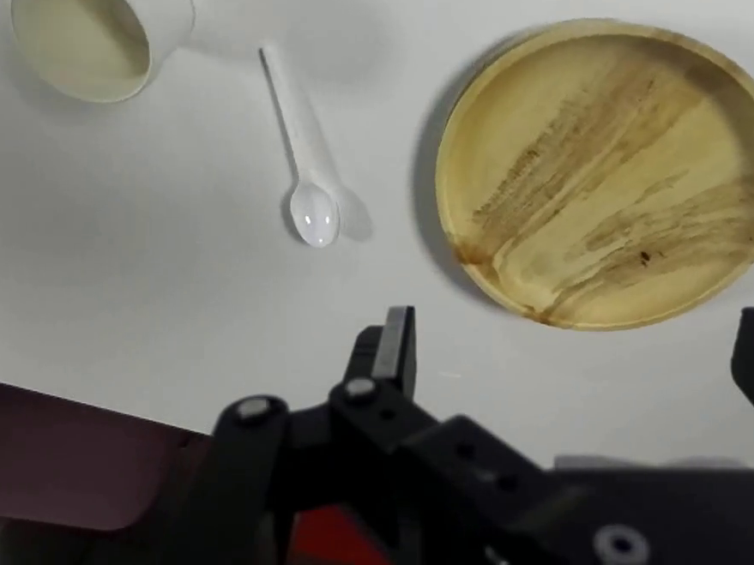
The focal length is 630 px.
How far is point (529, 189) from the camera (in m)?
0.487
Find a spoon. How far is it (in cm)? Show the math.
Location: (314, 207)
Endpoints: (289, 69), (323, 246)
Apparent size = √((323 − 289)² + (246 − 69)²) = 180 px
True size ≈ 15.1 cm
Distance from the camera = focal length × true size / apparent size = 630 × 15.1 / 180 = 52.9 cm
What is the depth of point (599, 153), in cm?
46.6
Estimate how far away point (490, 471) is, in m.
0.089
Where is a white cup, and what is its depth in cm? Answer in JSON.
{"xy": [100, 13], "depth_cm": 42.0}
